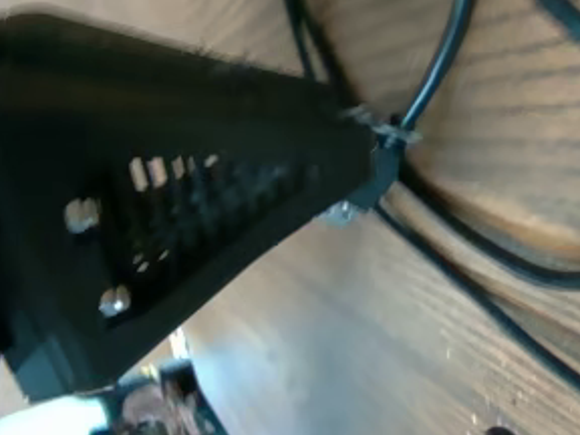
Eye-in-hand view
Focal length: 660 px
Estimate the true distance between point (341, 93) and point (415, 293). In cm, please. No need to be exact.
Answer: 7 centimeters
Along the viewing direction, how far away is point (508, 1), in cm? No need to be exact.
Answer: 13 centimeters
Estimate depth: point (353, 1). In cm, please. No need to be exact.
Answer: 19 centimeters
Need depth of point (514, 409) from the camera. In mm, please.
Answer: 180 millimeters
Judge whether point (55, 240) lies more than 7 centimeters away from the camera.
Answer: yes
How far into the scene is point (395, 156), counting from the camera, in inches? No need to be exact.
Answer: 7 inches
